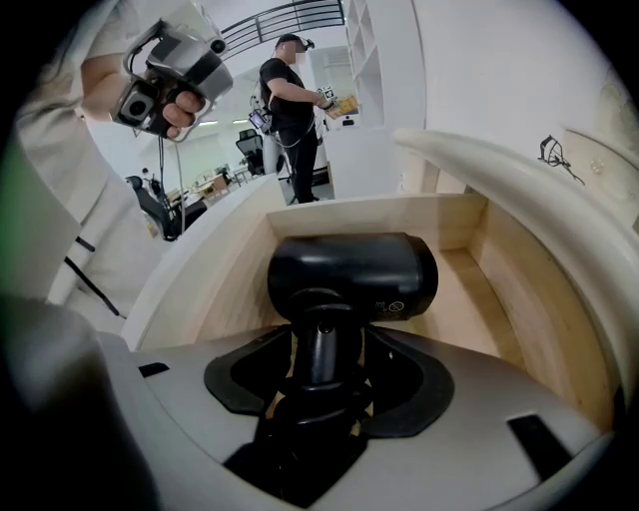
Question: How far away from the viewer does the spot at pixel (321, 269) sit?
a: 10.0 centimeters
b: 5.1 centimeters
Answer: a: 10.0 centimeters

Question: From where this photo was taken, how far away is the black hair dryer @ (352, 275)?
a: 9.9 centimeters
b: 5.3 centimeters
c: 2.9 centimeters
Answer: a: 9.9 centimeters

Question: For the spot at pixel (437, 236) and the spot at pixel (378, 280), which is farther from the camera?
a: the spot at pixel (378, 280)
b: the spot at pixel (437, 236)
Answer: b: the spot at pixel (437, 236)

